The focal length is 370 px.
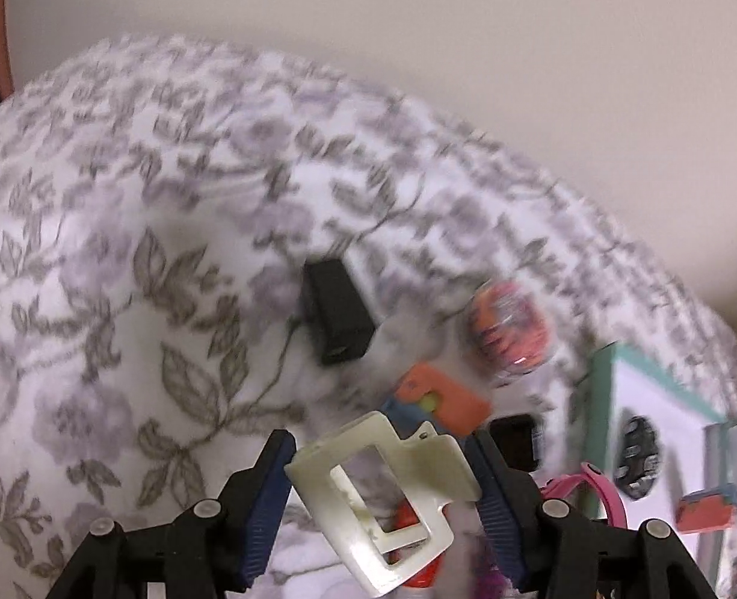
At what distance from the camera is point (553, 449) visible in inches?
8.88

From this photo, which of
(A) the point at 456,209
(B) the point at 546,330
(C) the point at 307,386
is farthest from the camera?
(A) the point at 456,209

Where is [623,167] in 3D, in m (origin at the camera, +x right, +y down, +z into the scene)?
(0.325, -0.182, 0.375)

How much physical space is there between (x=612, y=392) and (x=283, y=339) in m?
0.24

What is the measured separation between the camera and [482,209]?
331 mm

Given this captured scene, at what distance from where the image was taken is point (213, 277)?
23.3cm

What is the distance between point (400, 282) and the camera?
0.27 m

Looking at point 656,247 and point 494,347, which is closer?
point 494,347

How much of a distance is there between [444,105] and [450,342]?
0.33 m

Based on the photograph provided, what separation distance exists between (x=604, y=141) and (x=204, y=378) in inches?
19.41

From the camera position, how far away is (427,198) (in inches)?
12.57

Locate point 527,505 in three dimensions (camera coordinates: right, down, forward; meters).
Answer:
(0.039, 0.049, 0.073)

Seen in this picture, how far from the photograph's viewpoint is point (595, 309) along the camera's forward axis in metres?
0.31

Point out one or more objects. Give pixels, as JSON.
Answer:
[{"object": "orange tube", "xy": [425, 573]}]

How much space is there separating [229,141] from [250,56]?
22.4 cm

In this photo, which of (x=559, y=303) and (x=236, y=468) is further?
(x=559, y=303)

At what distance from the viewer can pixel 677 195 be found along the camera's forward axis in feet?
1.17

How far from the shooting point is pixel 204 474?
0.17 m
